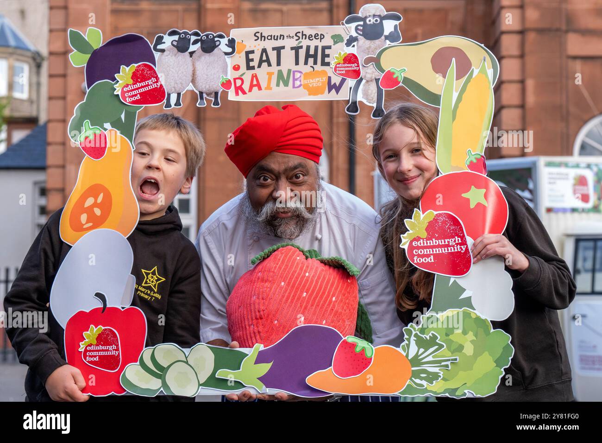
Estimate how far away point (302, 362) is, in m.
2.58
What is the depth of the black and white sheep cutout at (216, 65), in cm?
277.7
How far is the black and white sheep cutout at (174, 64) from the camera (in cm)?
278.1
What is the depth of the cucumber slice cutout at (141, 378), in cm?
266.8
